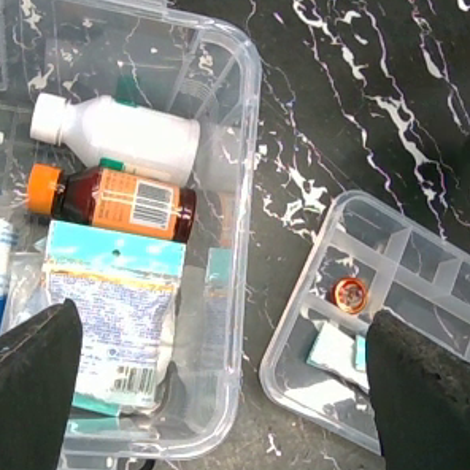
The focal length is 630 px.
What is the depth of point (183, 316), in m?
0.39
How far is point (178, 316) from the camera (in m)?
0.40
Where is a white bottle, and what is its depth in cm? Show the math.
Location: (154, 143)
Endpoints: (32, 117), (195, 151)
Apparent size = √((195 − 32)² + (151 − 117)²) = 167 px
Real size ≈ 9.9 cm
Depth = focal length × real size ÷ apparent size = 630 × 9.9 ÷ 167 = 37.3 cm
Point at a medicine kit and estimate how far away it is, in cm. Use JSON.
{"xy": [67, 159], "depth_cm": 40.5}
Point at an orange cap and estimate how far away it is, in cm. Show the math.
Location: (42, 184)
Endpoints: (36, 211), (48, 165)
Apparent size = √((48 − 36)² + (211 − 165)²) = 48 px
Real size ≈ 2.8 cm
Depth = focal length × real size ÷ apparent size = 630 × 2.8 ÷ 48 = 36.8 cm
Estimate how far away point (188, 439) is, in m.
0.28
